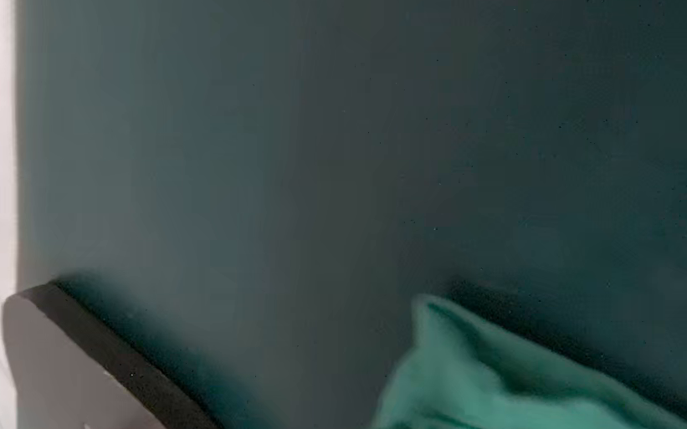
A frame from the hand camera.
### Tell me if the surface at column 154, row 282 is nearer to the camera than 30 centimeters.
Yes.

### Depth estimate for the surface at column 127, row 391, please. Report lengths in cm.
About 21.1 centimeters from the camera.

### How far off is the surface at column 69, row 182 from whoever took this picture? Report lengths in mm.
Around 239 millimeters.

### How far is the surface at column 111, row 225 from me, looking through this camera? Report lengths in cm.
The surface at column 111, row 225 sits about 22.5 centimeters away.

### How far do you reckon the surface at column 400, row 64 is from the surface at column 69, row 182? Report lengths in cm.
Around 17.2 centimeters, point to point.

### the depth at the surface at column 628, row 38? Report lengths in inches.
The camera is 4.3 inches from the surface at column 628, row 38.

